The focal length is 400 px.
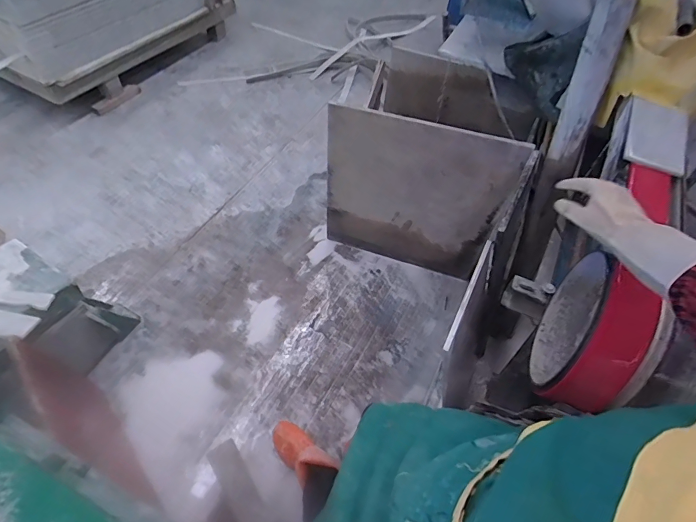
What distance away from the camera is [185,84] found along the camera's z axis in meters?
2.118

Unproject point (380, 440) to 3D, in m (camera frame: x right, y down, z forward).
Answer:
(0.055, 0.297, 0.664)

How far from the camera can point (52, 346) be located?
991 mm

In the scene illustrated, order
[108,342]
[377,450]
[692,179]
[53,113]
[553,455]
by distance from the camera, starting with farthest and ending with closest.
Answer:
[53,113] > [108,342] > [692,179] > [377,450] > [553,455]

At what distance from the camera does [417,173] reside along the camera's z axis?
3.793 feet

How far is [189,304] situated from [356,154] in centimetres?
76.5

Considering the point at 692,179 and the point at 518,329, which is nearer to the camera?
the point at 692,179

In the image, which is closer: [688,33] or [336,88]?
[688,33]

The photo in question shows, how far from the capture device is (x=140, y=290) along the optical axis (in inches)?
55.14

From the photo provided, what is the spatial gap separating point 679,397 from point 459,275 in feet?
2.978

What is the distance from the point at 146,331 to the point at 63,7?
1327 millimetres

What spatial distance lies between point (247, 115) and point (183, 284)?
969 mm

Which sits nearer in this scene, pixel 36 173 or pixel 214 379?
pixel 214 379

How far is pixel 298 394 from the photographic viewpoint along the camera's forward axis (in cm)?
121.7

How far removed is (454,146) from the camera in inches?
41.31

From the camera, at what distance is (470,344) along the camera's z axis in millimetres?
1318

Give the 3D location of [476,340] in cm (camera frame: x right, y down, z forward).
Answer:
(42.4, 26.2, 131.9)

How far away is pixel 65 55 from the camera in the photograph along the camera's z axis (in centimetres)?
164.8

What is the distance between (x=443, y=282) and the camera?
1.490m

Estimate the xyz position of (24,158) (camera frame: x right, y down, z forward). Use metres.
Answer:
(-1.398, -0.441, 1.725)

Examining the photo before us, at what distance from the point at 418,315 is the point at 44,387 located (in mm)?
1041

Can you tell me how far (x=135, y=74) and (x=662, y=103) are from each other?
2167mm

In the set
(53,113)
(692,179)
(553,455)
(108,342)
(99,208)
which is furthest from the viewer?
(53,113)
